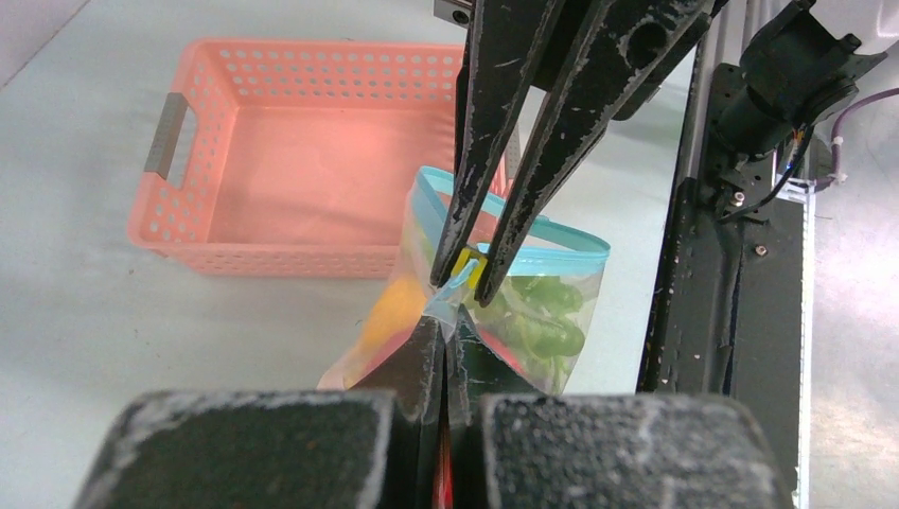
Is the pink plastic basket near (322, 113) right of the gripper or left of it? Tell me briefly. left
Find the distance between the pink plastic basket near (322, 113) and the camera. (in inches) Tell me briefly. About 19 inches.
